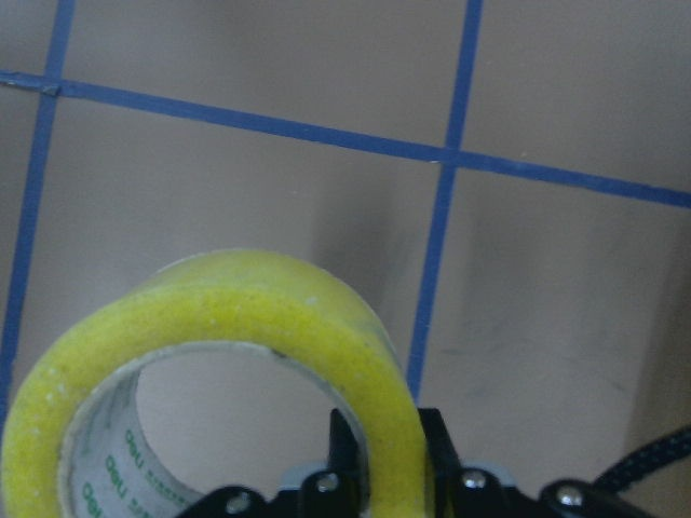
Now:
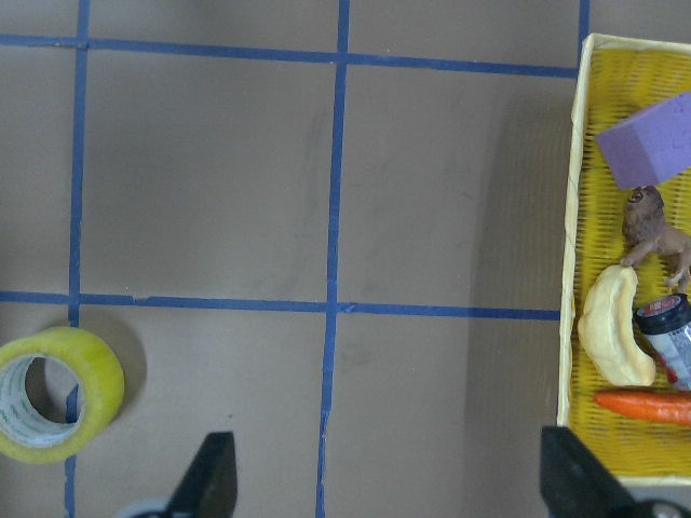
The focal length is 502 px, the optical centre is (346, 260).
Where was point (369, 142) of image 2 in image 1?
[478, 291]
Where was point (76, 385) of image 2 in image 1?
out of view
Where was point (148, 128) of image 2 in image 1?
[136, 230]
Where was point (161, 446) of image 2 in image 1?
out of view
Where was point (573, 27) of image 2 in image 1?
out of view
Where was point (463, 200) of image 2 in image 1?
[611, 395]
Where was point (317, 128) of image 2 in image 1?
[400, 260]
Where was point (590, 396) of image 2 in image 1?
out of view
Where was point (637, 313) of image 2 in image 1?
out of view
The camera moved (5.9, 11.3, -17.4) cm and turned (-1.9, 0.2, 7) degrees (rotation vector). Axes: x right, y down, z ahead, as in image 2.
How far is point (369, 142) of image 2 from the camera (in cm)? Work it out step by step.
In image 1: (478, 291)
Lens distortion: small
With the camera's turn undone = (478, 291) rotated by (1.9, -0.2, -7) degrees = (478, 258)
Parallax in y = 258 - 142 = 116 px
Pixels from centre = 258 - 260 = -2 px
Depth = (focal length * move down - pixels from centre * move ahead) / parallax = (502 * 11.3 - (-2) * (-17.4)) / 116 = (5672.6 - 34.8) / 116 = 5637.8 / 116 = 48.6 cm
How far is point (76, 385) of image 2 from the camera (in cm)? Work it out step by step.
In image 1: out of view, so can't triangulate
Depth: about 48.0 cm
